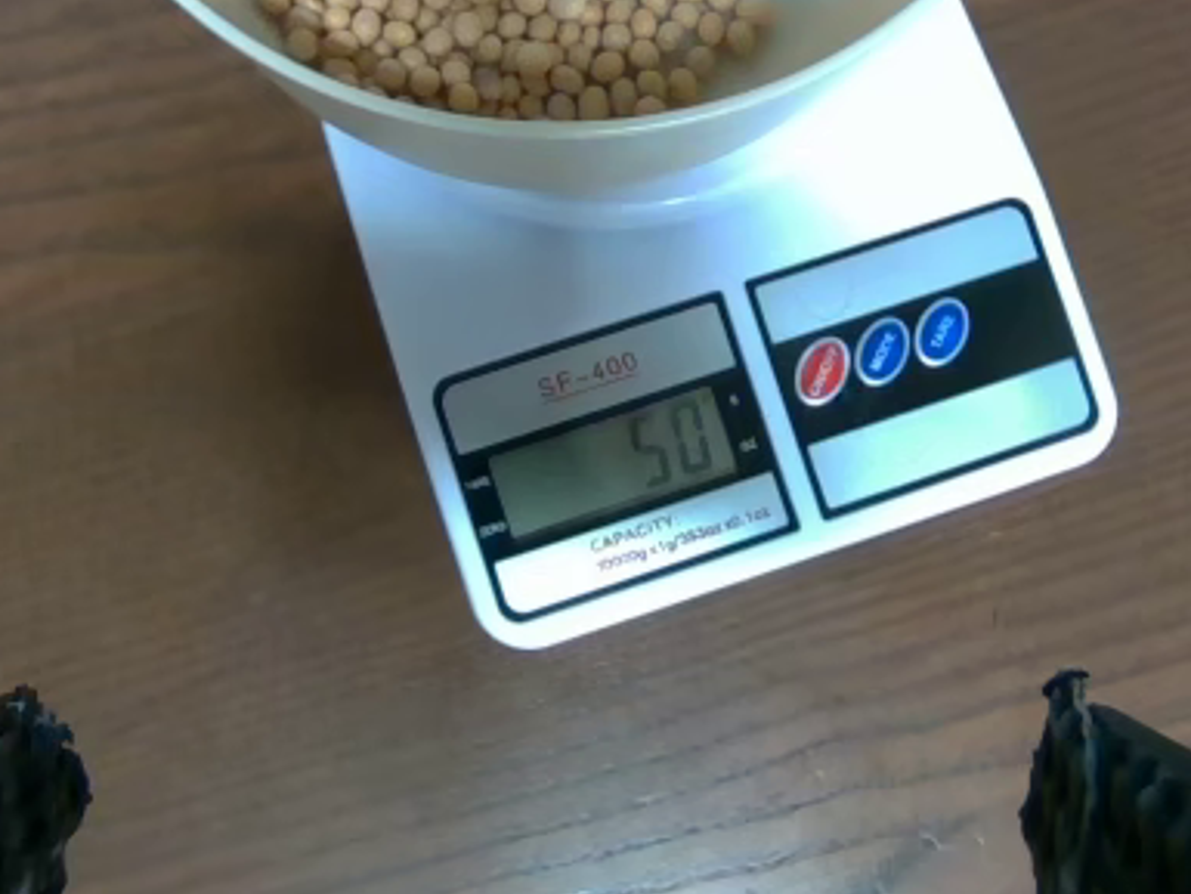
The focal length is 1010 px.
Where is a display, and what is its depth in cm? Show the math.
Pixel: (648, 453)
Edges: (502, 500), (723, 429)
Size in pixels = √((723 - 502)² + (500 - 429)²) = 232 px
Actual size ≈ 5.1 cm
Distance from the camera = focal length · actual size / size in pixels = 1010 · 5.1 / 232 = 22.2 cm
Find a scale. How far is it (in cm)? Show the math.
Pixel: (750, 360)
Edges: (405, 398), (1048, 204)
Size in pixels = √((1048 - 405)² + (398 - 204)²) = 672 px
Actual size ≈ 15.1 cm
Distance from the camera = focal length · actual size / size in pixels = 1010 · 15.1 / 672 = 22.7 cm
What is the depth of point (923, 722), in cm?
22.6
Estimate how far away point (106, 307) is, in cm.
24.4
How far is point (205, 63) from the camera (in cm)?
25.5
